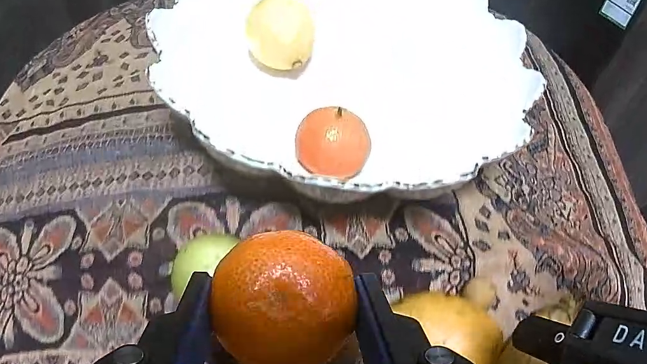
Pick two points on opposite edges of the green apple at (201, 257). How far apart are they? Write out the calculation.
Real size ~ 3.9 cm
Edge pixels: (171, 280), (231, 235)
Apparent size = sqrt((231 - 171)**2 + (280 - 235)**2) = 75 px
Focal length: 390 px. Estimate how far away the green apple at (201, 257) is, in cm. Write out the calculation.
Depth = focal length * real size / apparent size = 390 * 3.9 / 75 = 20.3 cm
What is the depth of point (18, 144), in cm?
27.0
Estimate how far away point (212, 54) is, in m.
0.287
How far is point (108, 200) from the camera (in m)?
0.245
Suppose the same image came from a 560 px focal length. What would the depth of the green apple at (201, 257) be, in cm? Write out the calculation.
Depth = focal length * real size / apparent size = 560 * 3.9 / 75 = 29.1 cm
